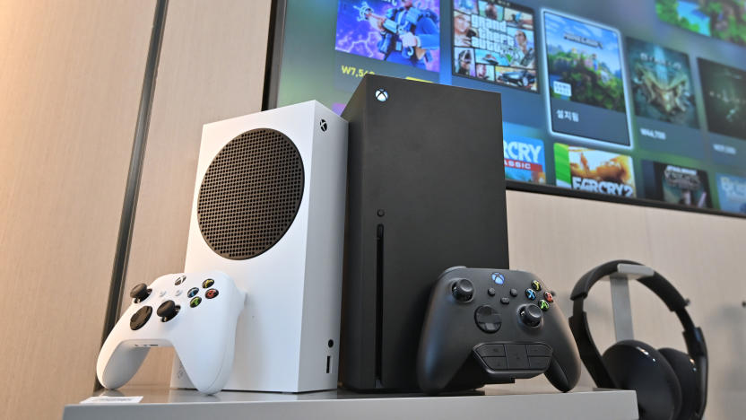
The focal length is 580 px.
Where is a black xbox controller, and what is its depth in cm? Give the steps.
Pixel: (494, 333)
Endpoints: (422, 328), (573, 340)
Span in the image = sqrt((573 - 422)^2 + (340 - 328)^2) = 151 px
True span: about 13.6 cm
Distance = focal length * true span / span in the image = 580 * 13.6 / 151 = 52.2 cm
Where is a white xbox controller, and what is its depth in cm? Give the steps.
Pixel: (177, 327)
Endpoints: (96, 364), (243, 303)
Span in the image = sqrt((243 - 96)^2 + (364 - 303)^2) = 159 px
True span: about 14.1 cm
Distance = focal length * true span / span in the image = 580 * 14.1 / 159 = 51.4 cm
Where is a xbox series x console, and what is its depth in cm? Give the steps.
Pixel: (413, 214)
Endpoints: (376, 387), (443, 85)
Span in the image = sqrt((443 - 376)^2 + (387 - 85)^2) = 309 px
True span: about 31.9 cm
Distance = focal length * true span / span in the image = 580 * 31.9 / 309 = 59.9 cm
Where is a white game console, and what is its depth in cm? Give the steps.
Pixel: (276, 240)
Endpoints: (271, 111), (281, 391)
Span in the image = sqrt((281 - 271)^2 + (391 - 111)^2) = 280 px
True span: about 28.4 cm
Distance = focal length * true span / span in the image = 580 * 28.4 / 280 = 58.8 cm
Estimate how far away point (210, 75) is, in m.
0.836
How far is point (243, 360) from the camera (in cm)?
55.5
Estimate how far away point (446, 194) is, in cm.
61.5
